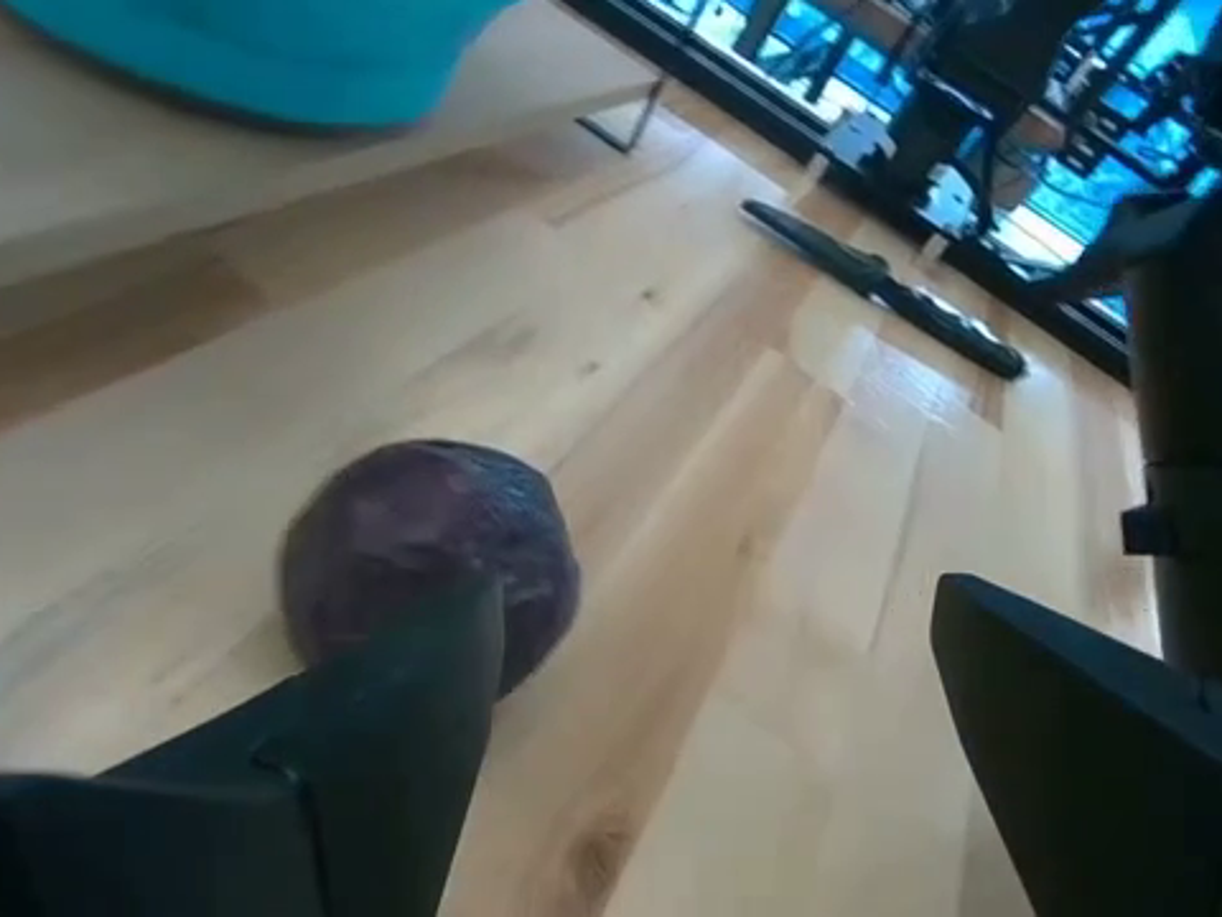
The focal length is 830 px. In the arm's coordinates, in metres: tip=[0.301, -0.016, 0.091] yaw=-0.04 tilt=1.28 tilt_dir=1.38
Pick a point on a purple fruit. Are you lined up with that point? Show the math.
Purple fruit: pixel (436, 513)
Where the gripper would land if it went straight down: (479, 912)
Offset right in the picture ≈ -0.037 m
Offset up in the picture ≈ 0.049 m
Picture right, in the arm's axes = (cos(yaw), sin(yaw)) = (cos(-0.04), sin(-0.04)) = (0.999, -0.040)
Picture up, in the arm's axes = (-sin(yaw), cos(yaw)) = (0.040, 0.999)
Move = offset right · picture right + offset up · picture up = -0.037 · (0.999, -0.040) + 0.049 · (0.040, 0.999) = (-0.035, 0.050) m
New position = tip + move = (0.301, -0.016) + (-0.035, 0.050) = (0.266, 0.034) m
Length of the move = √((-0.035)² + 0.050²) = 0.061 m
Lined up (within 0.02 m)? 0.061 ≥ 0.02, so no
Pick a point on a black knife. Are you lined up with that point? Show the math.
Black knife: pixel (854, 268)
Where the gripper would land if it went straight down: (479, 912)
Offset right in the picture ≈ 0.155 m
Offset up in the picture ≈ 0.392 m
Picture right, in the arm's axes = (cos(yaw), sin(yaw)) = (cos(-0.04), sin(-0.04)) = (0.999, -0.040)
Picture up, in the arm's axes = (-sin(yaw), cos(yaw)) = (0.040, 0.999)
Move = offset right · picture right + offset up · picture up = 0.155 · (0.999, -0.040) + 0.392 · (0.040, 0.999) = (0.171, 0.385) m
New position = tip + move = (0.301, -0.016) + (0.171, 0.385) = (0.472, 0.369) m
Length of the move = √(0.171² + 0.385²) = 0.421 m
Lined up (within 0.02 m)? 0.421 ≥ 0.02, so no
